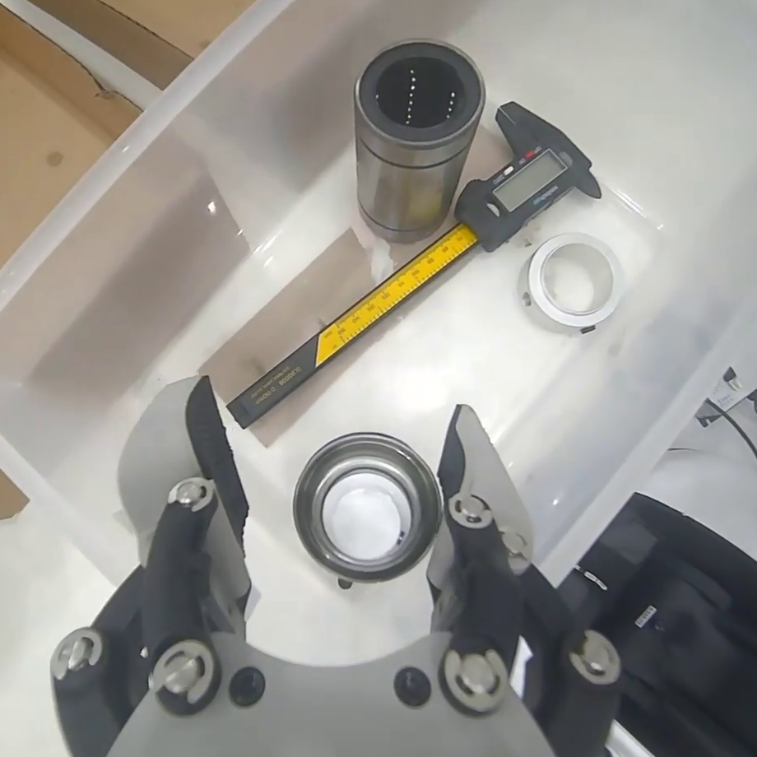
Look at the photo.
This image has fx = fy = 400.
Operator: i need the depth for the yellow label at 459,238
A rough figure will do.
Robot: 8 inches.
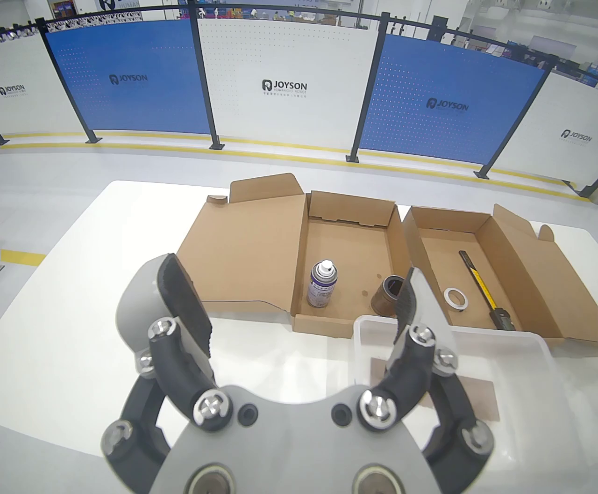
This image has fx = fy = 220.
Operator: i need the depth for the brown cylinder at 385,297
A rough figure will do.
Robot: 15 inches.
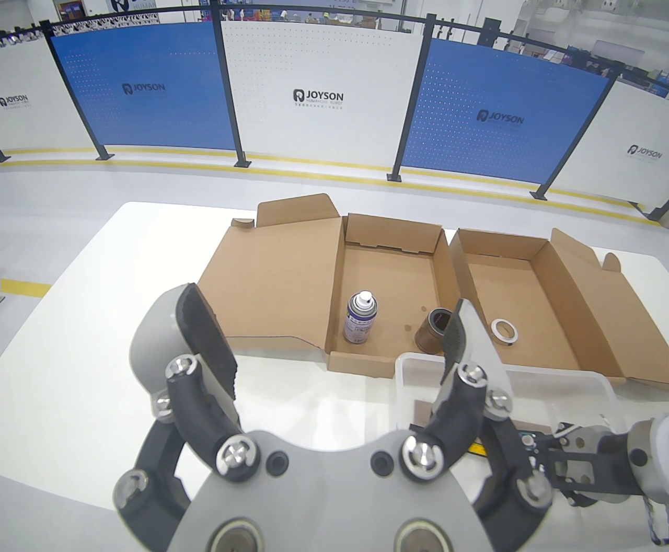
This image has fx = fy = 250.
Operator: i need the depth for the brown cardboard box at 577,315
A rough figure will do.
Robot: 17 inches.
